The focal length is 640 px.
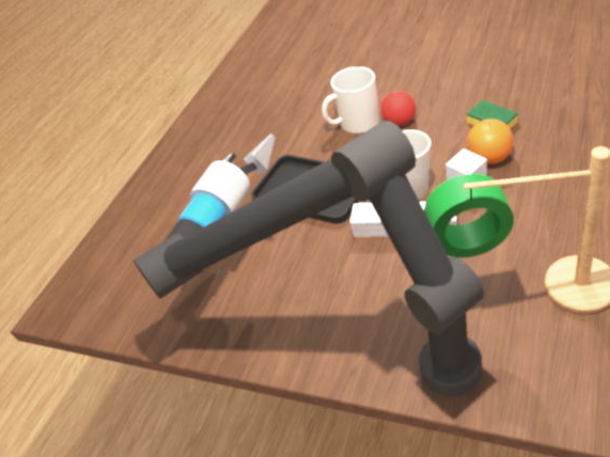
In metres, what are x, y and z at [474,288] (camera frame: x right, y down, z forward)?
(0.204, 0.072, 0.751)

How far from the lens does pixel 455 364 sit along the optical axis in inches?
33.09

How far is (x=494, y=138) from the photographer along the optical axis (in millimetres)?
1122

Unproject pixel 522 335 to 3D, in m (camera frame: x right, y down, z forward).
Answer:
(0.319, 0.157, 0.910)

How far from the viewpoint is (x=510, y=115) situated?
1224 mm

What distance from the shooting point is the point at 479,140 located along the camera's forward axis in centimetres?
113.3

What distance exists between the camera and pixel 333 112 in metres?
1.395

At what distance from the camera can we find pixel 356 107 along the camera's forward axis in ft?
4.205

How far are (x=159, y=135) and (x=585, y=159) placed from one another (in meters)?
1.928

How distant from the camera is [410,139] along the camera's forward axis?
113.2cm

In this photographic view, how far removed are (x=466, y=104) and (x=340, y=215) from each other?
1.321 ft

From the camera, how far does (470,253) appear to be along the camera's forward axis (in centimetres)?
87.2

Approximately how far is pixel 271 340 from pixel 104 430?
962mm

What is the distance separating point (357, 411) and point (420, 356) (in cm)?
12.2

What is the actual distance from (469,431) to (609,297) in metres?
0.293

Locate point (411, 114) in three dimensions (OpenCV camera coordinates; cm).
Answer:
(21.6, -23.0, 128.0)

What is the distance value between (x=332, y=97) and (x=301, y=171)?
162mm

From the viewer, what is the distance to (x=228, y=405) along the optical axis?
1.722 meters

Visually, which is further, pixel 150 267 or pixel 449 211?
pixel 150 267
